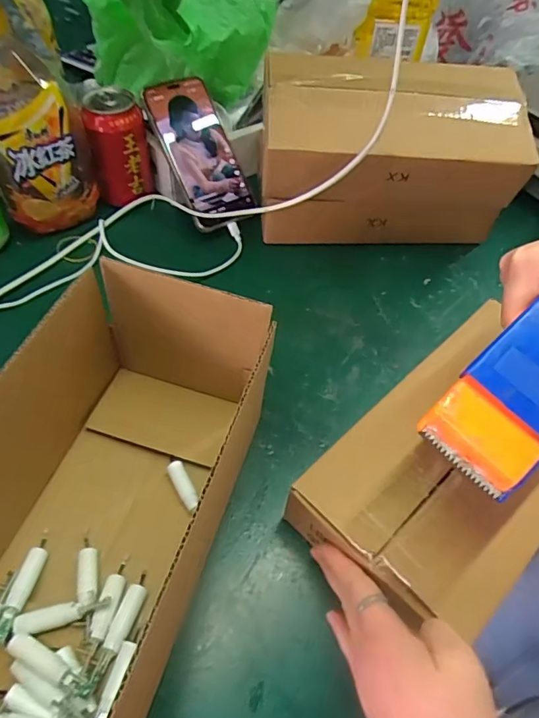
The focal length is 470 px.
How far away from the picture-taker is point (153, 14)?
0.49 meters

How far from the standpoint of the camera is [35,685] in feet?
0.92

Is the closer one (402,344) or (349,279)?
(402,344)

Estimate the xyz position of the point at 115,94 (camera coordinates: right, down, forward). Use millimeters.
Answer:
(-160, -275, 494)

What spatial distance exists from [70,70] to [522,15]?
705 mm

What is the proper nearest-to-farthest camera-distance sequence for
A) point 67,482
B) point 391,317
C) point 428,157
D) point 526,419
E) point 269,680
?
point 526,419 < point 269,680 < point 67,482 < point 428,157 < point 391,317

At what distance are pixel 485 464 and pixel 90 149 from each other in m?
0.49

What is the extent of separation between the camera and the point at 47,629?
29.7cm

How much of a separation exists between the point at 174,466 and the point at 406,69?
0.44 m

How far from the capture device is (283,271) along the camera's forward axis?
532mm

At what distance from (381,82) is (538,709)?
0.63 m

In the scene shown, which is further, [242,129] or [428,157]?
[242,129]

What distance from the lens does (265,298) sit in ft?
1.68

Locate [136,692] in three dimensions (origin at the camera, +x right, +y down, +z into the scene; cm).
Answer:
(-7.4, 18.6, 26.4)

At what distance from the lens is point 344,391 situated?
1.442ft

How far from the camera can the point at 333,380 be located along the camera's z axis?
0.45 m

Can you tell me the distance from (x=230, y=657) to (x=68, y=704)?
99 millimetres

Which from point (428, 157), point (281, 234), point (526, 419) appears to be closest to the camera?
point (526, 419)

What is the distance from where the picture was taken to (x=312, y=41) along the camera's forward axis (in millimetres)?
618

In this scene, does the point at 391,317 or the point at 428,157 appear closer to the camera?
the point at 428,157

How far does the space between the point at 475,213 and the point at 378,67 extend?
18.2cm

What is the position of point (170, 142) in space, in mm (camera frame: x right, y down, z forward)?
(-107, -235, 516)

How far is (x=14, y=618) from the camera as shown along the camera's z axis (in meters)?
0.30
